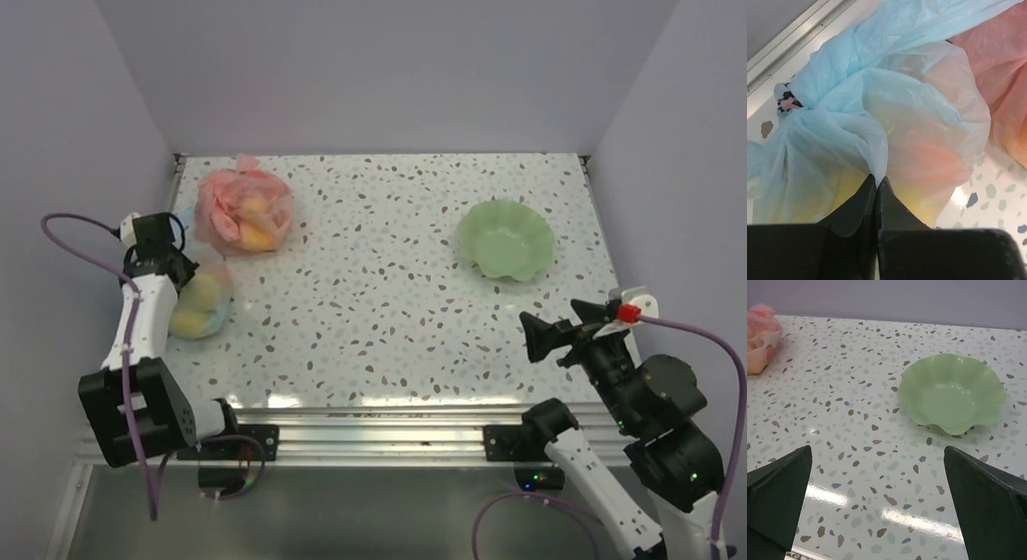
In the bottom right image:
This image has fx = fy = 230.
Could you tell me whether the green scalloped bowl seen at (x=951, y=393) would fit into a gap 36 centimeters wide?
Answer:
Yep
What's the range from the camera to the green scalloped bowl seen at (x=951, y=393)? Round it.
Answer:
56 centimeters
